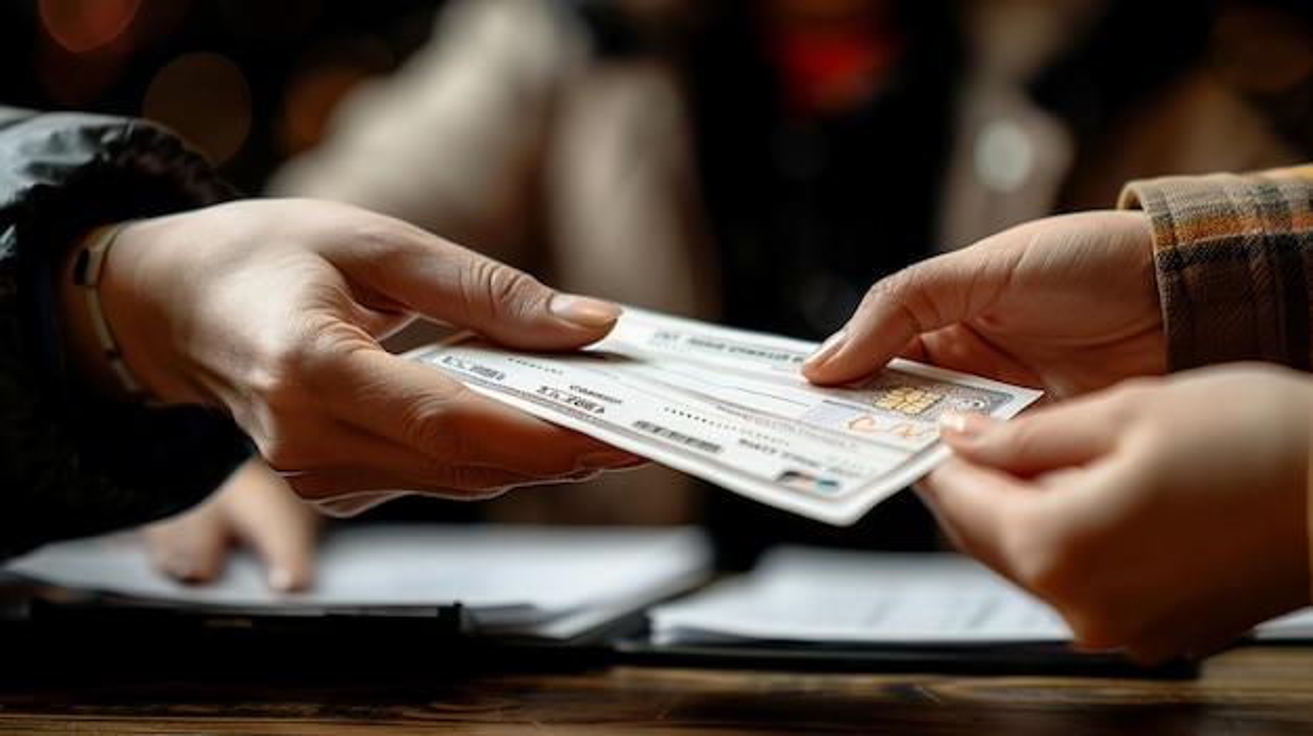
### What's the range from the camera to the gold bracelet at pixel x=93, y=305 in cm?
55.7 cm.

